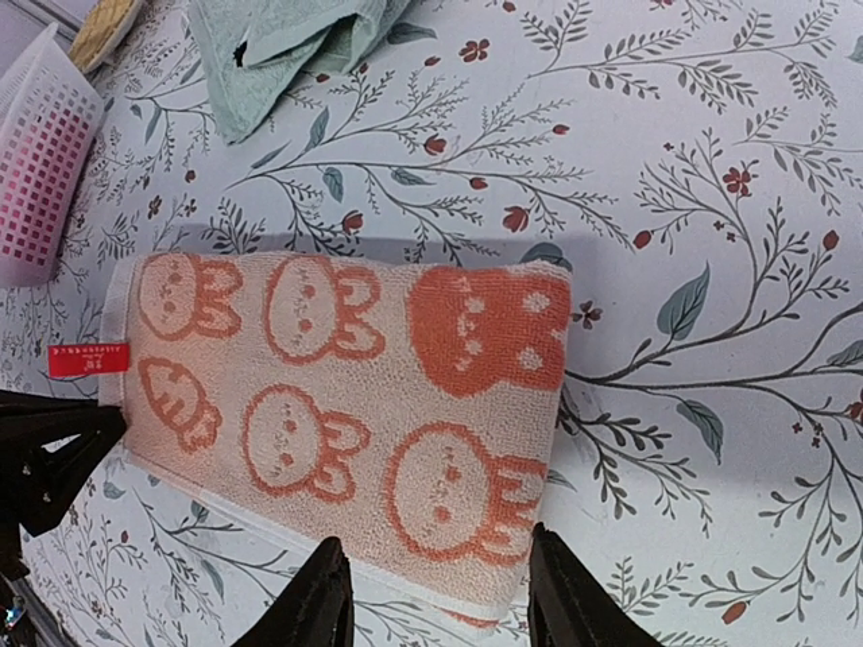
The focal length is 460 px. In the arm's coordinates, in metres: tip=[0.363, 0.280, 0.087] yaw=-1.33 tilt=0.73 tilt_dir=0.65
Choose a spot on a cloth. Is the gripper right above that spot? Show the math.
Cloth: pixel (367, 403)
Going straight down, the gripper lands at: (494, 509)
Offset right in the image: about -0.049 m
Offset up in the image: about 0.038 m
Image right, in the arm's axes = (cos(yaw), sin(yaw)) = (cos(-1.33), sin(-1.33)) = (0.238, -0.971)
Image up, in the arm's axes = (-sin(yaw), cos(yaw)) = (0.971, 0.238)
Move = offset right * image right + offset up * image up = -0.049 * (0.238, -0.971) + 0.038 * (0.971, 0.238) = (0.025, 0.057) m
Target = tip + move = (0.363, 0.280) + (0.025, 0.057) = (0.388, 0.337) m
Length of the move = sqrt(0.025^2 + 0.057^2) = 0.062 m
Lined up (within 0.02 m)? 0.062 >= 0.02, so no
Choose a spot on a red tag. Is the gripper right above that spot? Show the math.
Red tag: pixel (76, 360)
Going straight down, the gripper lands at: (494, 509)
Offset right in the image: about -0.206 m
Offset up in the image: about 0.056 m
Image right, in the arm's axes = (cos(yaw), sin(yaw)) = (cos(-1.33), sin(-1.33)) = (0.238, -0.971)
Image up, in the arm's axes = (-sin(yaw), cos(yaw)) = (0.971, 0.238)
Move = offset right * image right + offset up * image up = -0.206 * (0.238, -0.971) + 0.056 * (0.971, 0.238) = (0.005, 0.213) m
Target = tip + move = (0.363, 0.280) + (0.005, 0.213) = (0.368, 0.493) m
Length of the move = sqrt(0.005^2 + 0.213^2) = 0.213 m
Lined up (within 0.02 m)? 0.213 >= 0.02, so no
